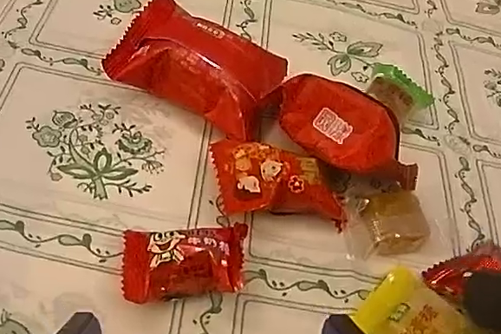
width of the small red candy? Answer: Maybe 21 mm.
At what distance from the camera does the small red candy appear? Answer: 193 mm, roughly.
Whats the length of the small red candy Answer: I'd guess 37 mm.
